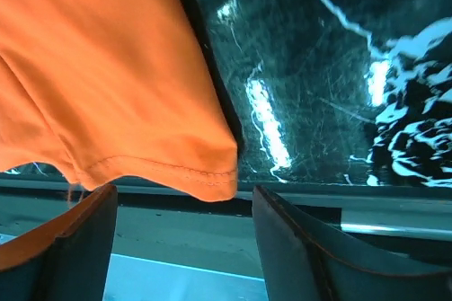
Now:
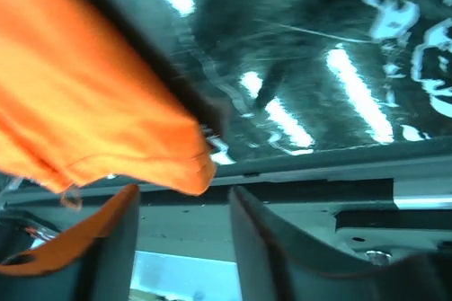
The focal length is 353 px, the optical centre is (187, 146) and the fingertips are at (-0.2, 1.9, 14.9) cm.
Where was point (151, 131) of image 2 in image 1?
[190, 145]
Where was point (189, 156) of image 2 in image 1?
[219, 171]
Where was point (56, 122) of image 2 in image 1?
[92, 122]
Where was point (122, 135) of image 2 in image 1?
[158, 143]
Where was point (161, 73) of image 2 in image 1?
[223, 105]
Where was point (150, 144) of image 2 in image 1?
[184, 155]
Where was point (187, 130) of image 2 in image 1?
[226, 150]
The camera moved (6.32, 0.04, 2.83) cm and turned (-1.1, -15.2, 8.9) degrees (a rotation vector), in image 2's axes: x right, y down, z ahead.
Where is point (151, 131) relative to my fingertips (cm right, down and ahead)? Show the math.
Match in image 1: (190, 145)
Lens distortion: small
Without the rotation = (190, 145) rotated by (1.1, 15.2, -8.9) degrees = (285, 130)
Shift in x = 285 - 151 = 134 px
Pixels from centre = 285 - 187 = 98 px
Depth = (focal length × move right - pixels from centre × move ahead) / shift = (353 × 6.32 - 98 × 2.83) / 134 = (2230.96 - 277.34) / 134 = 1953.62 / 134 = 14.6 cm
Right of the camera = (x - centre x) × depth / focal length = (151 - 187) × 14.6 / 353 = -1.5 cm
Down from the camera = (y - centre y) × depth / focal length = (131 - 146) × 14.6 / 353 = -0.6 cm
From the fingertips = (right, down, depth) - fingertips = (-1.5, -0.6, 14.6) - (-0.2, 1.9, 14.9) = (-1.3, -2.5, -0.3) cm
Between the fingers? no
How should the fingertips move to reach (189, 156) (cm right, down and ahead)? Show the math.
Match in image 1: (219, 171)
Lens distortion: small
Without the rotation = (219, 171) rotated by (1.1, 15.2, -8.9) degrees = (321, 152)
Shift in x = 321 - 189 = 132 px
Pixels from centre = 321 - 187 = 134 px
Depth = (focal length × move right - pixels from centre × move ahead) / shift = (353 × 6.32 - 134 × 2.83) / 132 = (2230.96 - 379.22) / 132 = 1851.74 / 132 = 14.0 cm
Right of the camera = (x - centre x) × depth / focal length = (189 - 187) × 14.0 / 353 = 0.1 cm
Down from the camera = (y - centre y) × depth / focal length = (156 - 146) × 14.0 / 353 = 0.4 cm
From the fingertips = (right, down, depth) - fingertips = (0.1, 0.4, 14.0) - (-0.2, 1.9, 14.9) = (0.3, -1.5, -0.9) cm
Between the fingers? maybe
